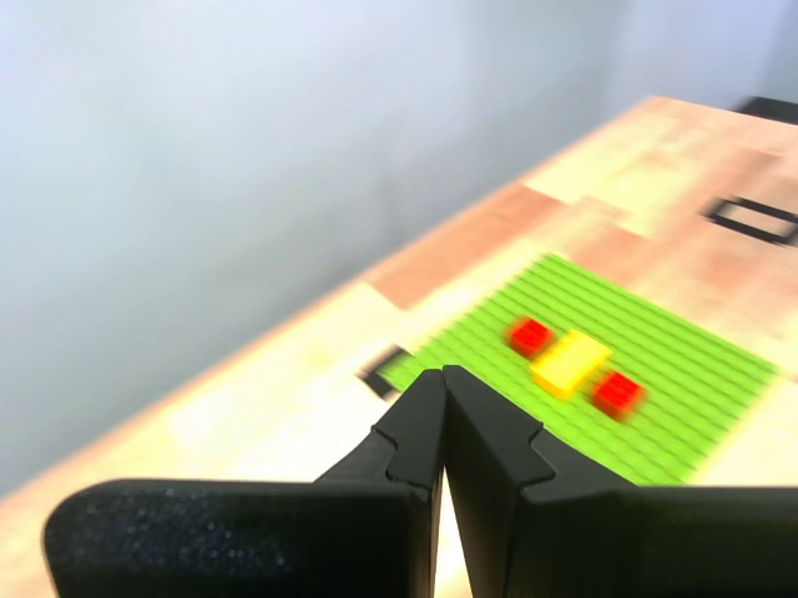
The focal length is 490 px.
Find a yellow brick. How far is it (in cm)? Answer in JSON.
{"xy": [564, 368], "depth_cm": 43.9}
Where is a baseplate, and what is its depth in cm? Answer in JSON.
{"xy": [702, 380], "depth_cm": 42.5}
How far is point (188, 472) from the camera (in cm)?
44.7
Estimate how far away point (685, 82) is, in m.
1.924
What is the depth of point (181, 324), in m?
1.049
